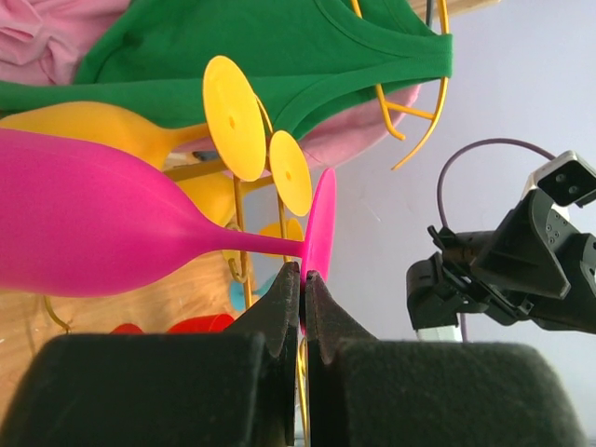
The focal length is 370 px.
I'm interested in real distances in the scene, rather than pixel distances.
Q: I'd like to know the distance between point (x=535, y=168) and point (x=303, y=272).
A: Straight line: 79.7 centimetres.
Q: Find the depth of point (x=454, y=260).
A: I'd say 43.0 centimetres.
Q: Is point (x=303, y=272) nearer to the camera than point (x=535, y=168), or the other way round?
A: Point (x=303, y=272), I think.
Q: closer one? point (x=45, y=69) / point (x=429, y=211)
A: Looks like point (x=45, y=69).
